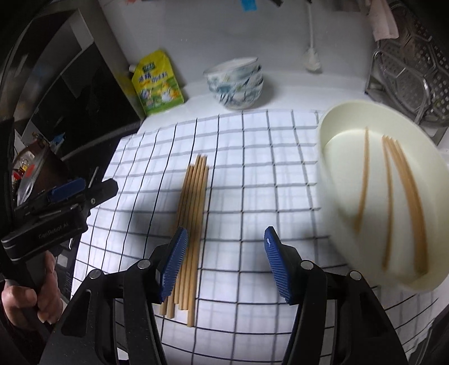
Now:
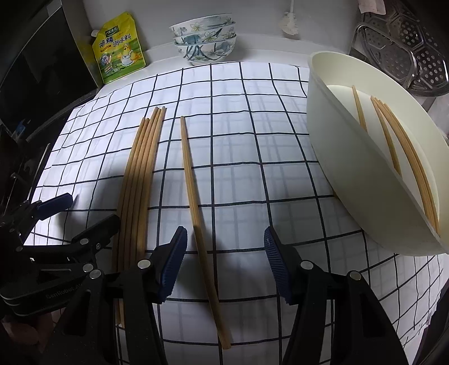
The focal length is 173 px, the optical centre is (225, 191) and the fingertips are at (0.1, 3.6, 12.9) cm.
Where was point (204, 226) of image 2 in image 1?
[234, 255]
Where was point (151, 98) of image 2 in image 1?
[193, 143]
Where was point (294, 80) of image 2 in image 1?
[313, 128]
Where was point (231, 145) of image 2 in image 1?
[257, 195]
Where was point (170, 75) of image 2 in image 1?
[208, 121]
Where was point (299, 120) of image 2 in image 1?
[313, 170]
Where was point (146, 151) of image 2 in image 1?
[193, 195]
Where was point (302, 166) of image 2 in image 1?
[308, 214]
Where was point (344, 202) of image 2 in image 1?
[338, 242]
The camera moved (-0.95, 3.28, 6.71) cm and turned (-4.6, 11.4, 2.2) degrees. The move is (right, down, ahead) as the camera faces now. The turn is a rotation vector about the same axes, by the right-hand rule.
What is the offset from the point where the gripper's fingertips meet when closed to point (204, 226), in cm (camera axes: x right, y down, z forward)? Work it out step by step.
Match in image 1: (234, 255)
Lens distortion: too large to triangulate
Depth: about 13.6 cm
Right of the camera = (x - centre x) * depth / focal length = (204 - 225) * 13.6 / 173 = -1.7 cm
Down from the camera = (y - centre y) * depth / focal length = (226 - 191) * 13.6 / 173 = 2.8 cm
Offset = (right, down, depth) - fingertips = (-1.7, 2.8, 13.6) - (0.1, 3.6, 12.9) = (-1.8, -0.8, 0.7) cm
Between the fingers? maybe
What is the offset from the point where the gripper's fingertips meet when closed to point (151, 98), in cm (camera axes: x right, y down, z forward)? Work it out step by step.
Match in image 1: (193, 143)
Lens distortion: too large to triangulate
Depth: about 21.9 cm
Right of the camera: about -11.3 cm
Down from the camera: about -14.2 cm
Offset = (right, down, depth) - fingertips = (-11.3, -14.2, 21.9) - (0.1, 3.6, 12.9) = (-11.4, -17.8, 9.0) cm
Between the fingers? no
